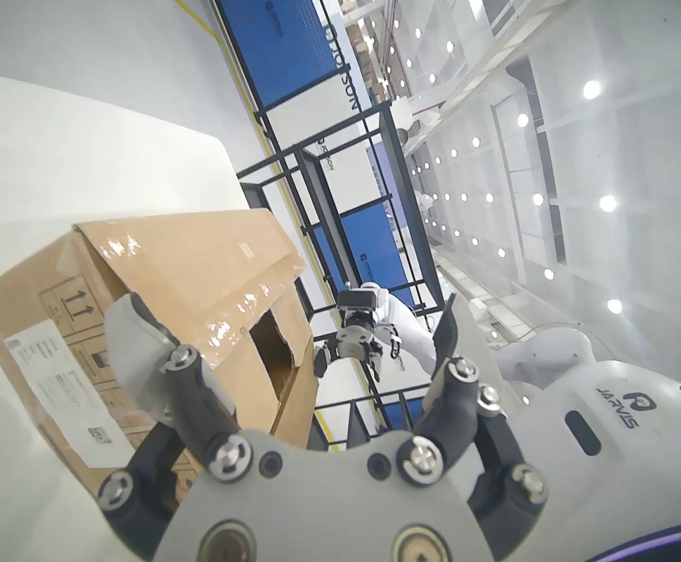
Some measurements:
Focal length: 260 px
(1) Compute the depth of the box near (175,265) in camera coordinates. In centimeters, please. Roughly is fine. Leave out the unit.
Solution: 18
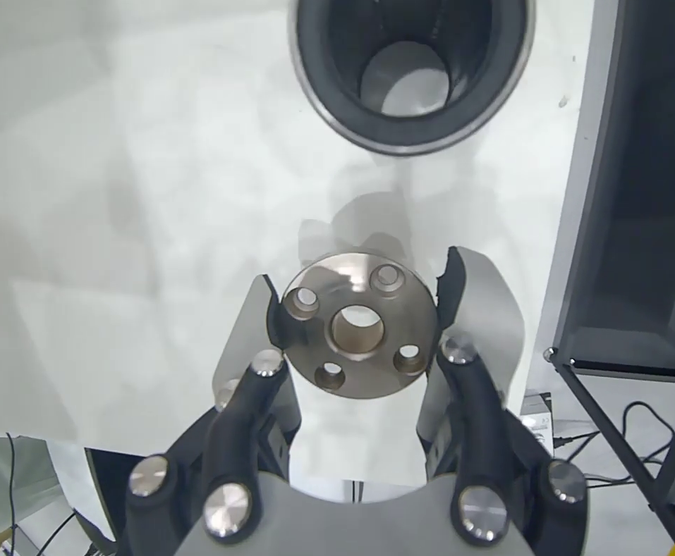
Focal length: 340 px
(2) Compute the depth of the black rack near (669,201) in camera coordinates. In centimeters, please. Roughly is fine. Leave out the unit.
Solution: 57
